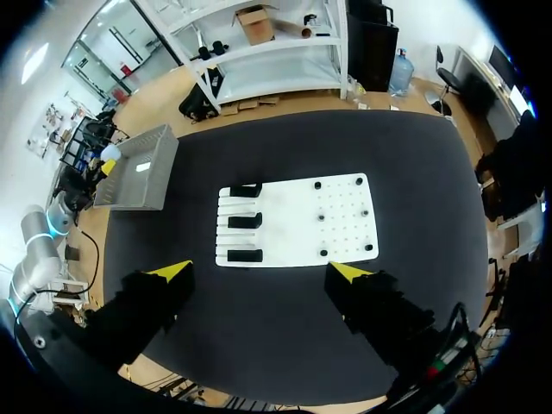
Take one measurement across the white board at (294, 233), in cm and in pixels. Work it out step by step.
Real span ≈ 15.6 cm
Opposite edges: (289, 181), (298, 266)
Span in the image = √((298 − 289)² + (266 − 181)²) = 85 px
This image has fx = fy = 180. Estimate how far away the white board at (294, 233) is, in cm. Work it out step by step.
Depth = focal length × real span / span in the image = 180 × 15.6 / 85 = 33.0 cm
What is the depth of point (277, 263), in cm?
30.1
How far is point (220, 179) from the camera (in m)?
0.392
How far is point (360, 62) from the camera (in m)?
0.979
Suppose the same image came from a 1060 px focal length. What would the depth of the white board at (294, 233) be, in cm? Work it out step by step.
Depth = focal length × real span / span in the image = 1060 × 15.6 / 85 = 194.5 cm
